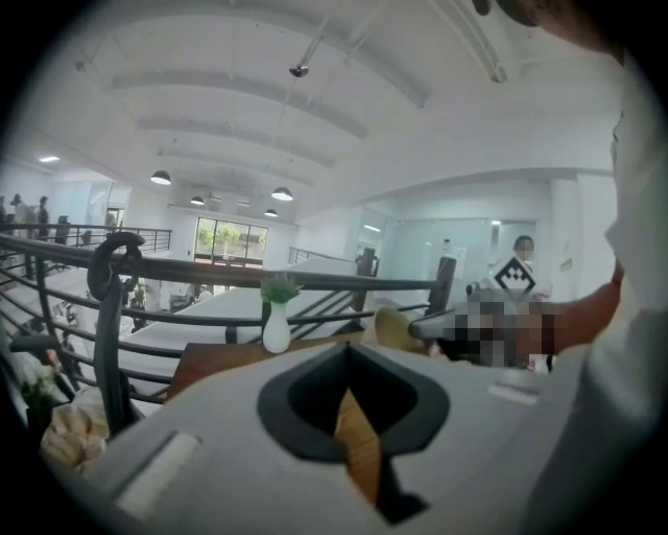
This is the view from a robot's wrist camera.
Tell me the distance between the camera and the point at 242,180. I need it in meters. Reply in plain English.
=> Around 5.02 m.
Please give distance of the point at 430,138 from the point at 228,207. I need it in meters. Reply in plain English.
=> Close to 6.81 m.
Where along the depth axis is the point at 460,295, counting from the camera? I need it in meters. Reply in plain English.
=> Its depth is about 2.91 m.
